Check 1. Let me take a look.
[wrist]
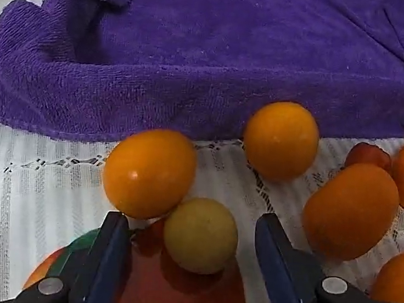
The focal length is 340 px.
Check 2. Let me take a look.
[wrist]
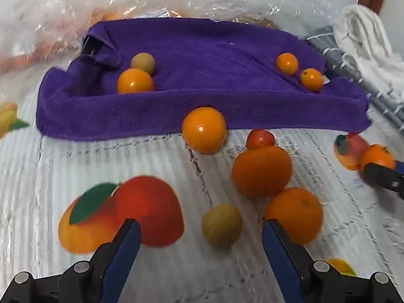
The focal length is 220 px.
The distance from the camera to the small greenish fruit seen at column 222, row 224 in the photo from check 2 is 119 millimeters.
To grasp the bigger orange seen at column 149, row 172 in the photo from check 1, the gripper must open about 33 millimeters.
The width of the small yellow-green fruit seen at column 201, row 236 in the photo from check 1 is 25 millimeters.
